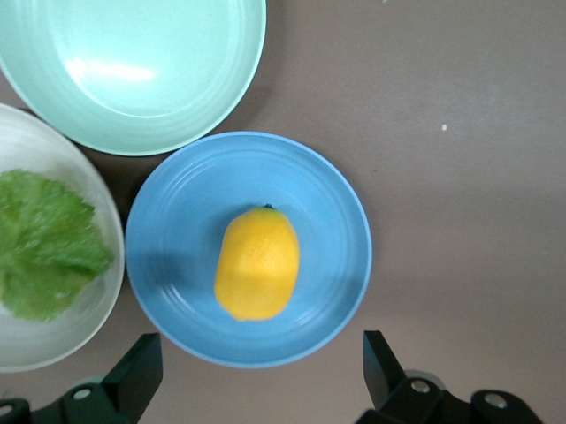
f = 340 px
If each had a box made to fit it snugly and you swapped their boxes, which would rattle around loosely, the lemon @ (x=257, y=262) or the blue plate @ (x=327, y=221)?
A) the lemon
B) the blue plate
A
If an opening were sized for the blue plate @ (x=327, y=221) but the lemon @ (x=257, y=262) needed to pass through, would it be too narrow or too wide?
A) too wide
B) too narrow
A
